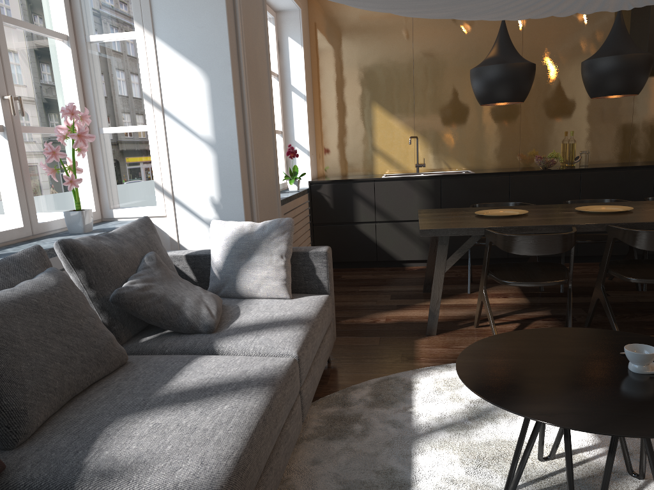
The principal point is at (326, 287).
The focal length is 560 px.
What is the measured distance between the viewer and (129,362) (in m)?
2.15

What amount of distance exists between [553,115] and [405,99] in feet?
4.91

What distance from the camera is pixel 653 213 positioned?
357 cm

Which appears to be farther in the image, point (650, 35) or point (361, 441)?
point (650, 35)

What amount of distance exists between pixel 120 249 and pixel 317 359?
104 cm

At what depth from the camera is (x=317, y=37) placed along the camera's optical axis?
5859 mm

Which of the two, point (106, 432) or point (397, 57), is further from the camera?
point (397, 57)

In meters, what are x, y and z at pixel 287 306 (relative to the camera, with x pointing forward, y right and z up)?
(2.82, -0.20, -0.10)

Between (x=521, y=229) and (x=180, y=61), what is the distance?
2248mm

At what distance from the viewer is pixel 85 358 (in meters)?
1.89

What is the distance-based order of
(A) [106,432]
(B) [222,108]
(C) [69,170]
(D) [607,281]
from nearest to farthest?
(A) [106,432] → (C) [69,170] → (B) [222,108] → (D) [607,281]

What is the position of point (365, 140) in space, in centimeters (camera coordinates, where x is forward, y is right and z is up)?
(604, 41, 158)

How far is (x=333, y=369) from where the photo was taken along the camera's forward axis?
10.3 ft

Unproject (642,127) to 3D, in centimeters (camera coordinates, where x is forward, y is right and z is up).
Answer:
(563, 314, 160)

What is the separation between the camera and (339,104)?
599 cm

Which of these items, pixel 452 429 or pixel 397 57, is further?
pixel 397 57

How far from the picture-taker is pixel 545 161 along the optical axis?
5310 mm

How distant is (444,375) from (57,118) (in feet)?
155

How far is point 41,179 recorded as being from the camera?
42.6 metres

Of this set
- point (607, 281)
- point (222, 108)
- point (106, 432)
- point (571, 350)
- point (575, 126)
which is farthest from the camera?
point (575, 126)

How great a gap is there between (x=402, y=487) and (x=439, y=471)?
0.17 meters

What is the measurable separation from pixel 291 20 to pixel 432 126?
5.77ft

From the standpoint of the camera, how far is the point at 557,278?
3.25 m
